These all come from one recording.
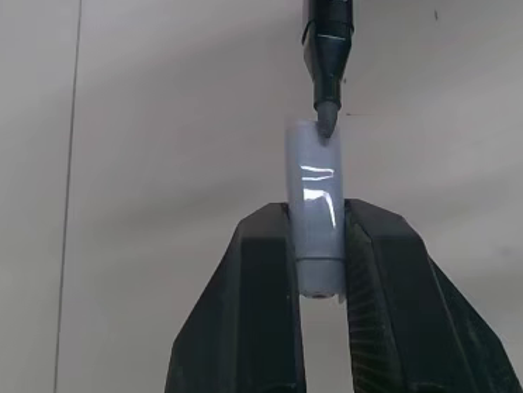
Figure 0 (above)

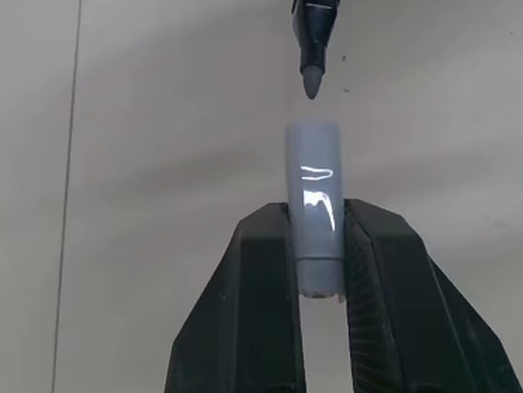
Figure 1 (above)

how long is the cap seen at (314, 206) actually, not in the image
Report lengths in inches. Somewhere around 1.2 in.
